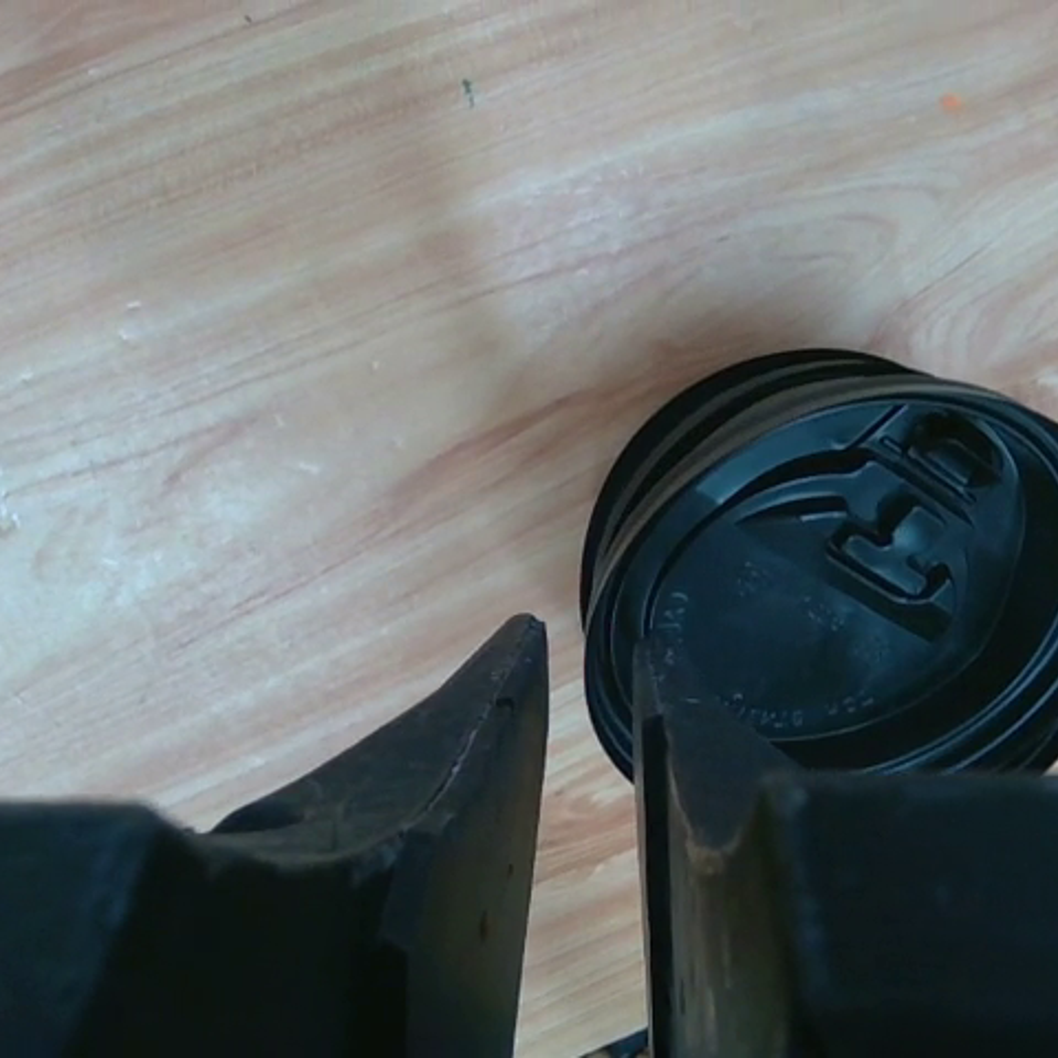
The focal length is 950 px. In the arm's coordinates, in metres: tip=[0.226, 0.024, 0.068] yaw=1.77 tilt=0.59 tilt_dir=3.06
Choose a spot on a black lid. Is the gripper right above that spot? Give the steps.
Black lid: pixel (858, 541)
Going straight down, the gripper lands at: (582, 619)
Gap right in the picture ≈ 0.046 m
Gap up in the picture ≈ 0.011 m
Picture right, in the arm's axes = (cos(yaw), sin(yaw)) = (cos(1.77), sin(1.77)) = (-0.198, 0.980)
Picture up, in the arm's axes = (-sin(yaw), cos(yaw)) = (-0.980, -0.198)
Move = gap right × picture right + gap up × picture up = 0.046 × (-0.198, 0.980) + 0.011 × (-0.980, -0.198) = (-0.020, 0.043) m
Goal = tip + move = (0.226, 0.024) + (-0.020, 0.043) = (0.206, 0.067) m
Distance to move = √((-0.020)² + 0.043²) = 0.047 m
Lined up (within 0.02 m)? 0.047 ≥ 0.02, so no
